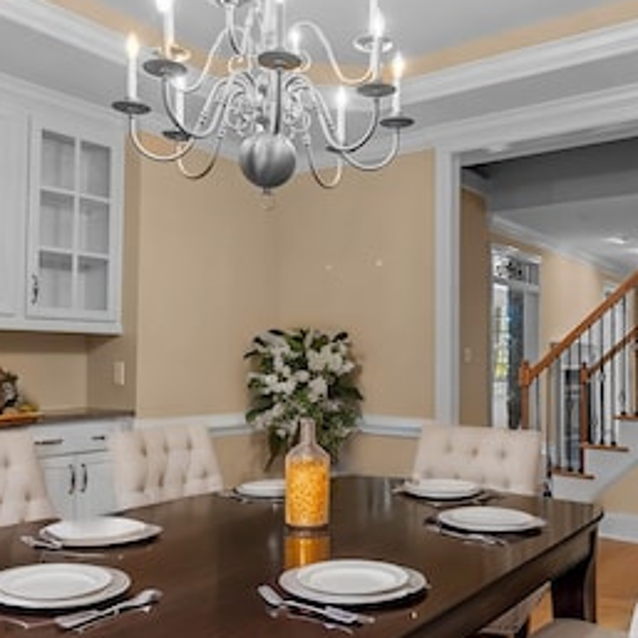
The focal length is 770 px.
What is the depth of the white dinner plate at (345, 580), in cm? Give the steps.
Opposite edges: (294, 577), (410, 577)
Real size ≈ 22.6 cm
Apparent size = 410 − 294 = 116 px
Distance from the camera = focal length × real size ÷ apparent size = 770 × 22.6 ÷ 116 = 150.0 cm
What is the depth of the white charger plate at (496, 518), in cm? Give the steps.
Opposite edges: (435, 519), (544, 520)
Real size ≈ 28.2 cm
Apparent size = √((544 − 435)² + (520 − 519)²) = 109 px
Distance from the camera = focal length × real size ÷ apparent size = 770 × 28.2 ÷ 109 = 199.2 cm
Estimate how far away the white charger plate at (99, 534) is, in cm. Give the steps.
Opposite edges: (37, 532), (161, 532)
Real size ≈ 29.6 cm
Apparent size = 161 − 37 = 124 px
Distance from the camera = focal length × real size ÷ apparent size = 770 × 29.6 ÷ 124 = 183.8 cm
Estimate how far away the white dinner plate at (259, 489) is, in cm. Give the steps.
Opposite edges: (234, 489), (284, 489)
Real size ≈ 15.5 cm
Apparent size = 284 − 234 = 50 px
Distance from the camera = focal length × real size ÷ apparent size = 770 × 15.5 ÷ 50 = 238.7 cm
